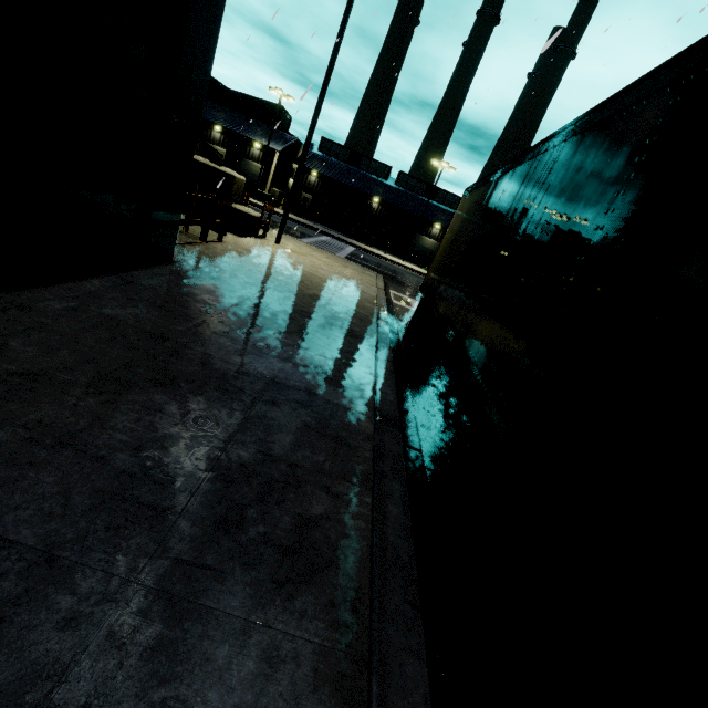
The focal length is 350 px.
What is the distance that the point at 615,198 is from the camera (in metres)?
2.50

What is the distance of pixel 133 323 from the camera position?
13.2 feet

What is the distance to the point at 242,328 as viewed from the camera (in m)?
5.11

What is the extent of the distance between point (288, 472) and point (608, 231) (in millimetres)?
2915

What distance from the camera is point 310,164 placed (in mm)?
44531

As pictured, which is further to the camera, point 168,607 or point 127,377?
point 127,377

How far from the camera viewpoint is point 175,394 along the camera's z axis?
3174 millimetres

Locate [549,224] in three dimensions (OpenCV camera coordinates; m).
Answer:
(1.88, -1.25, 3.41)

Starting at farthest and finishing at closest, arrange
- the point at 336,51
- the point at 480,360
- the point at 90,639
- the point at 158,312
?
the point at 336,51 → the point at 158,312 → the point at 480,360 → the point at 90,639

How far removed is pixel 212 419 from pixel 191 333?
1.72 m

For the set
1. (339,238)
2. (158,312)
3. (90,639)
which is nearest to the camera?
(90,639)

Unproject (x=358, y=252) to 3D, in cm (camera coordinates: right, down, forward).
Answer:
(41, -837, 2927)

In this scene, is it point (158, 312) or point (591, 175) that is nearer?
point (591, 175)

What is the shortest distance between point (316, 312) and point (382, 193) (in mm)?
43479

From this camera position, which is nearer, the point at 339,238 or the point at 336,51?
the point at 336,51

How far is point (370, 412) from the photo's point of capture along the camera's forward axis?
428cm

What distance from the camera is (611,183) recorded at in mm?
2635

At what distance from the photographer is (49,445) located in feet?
7.35

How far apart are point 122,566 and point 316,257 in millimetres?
14167

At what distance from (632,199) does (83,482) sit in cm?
386

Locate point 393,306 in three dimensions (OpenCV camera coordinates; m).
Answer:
(1.37, -1.64, 12.38)

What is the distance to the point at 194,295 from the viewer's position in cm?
552

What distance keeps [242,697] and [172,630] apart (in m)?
0.43
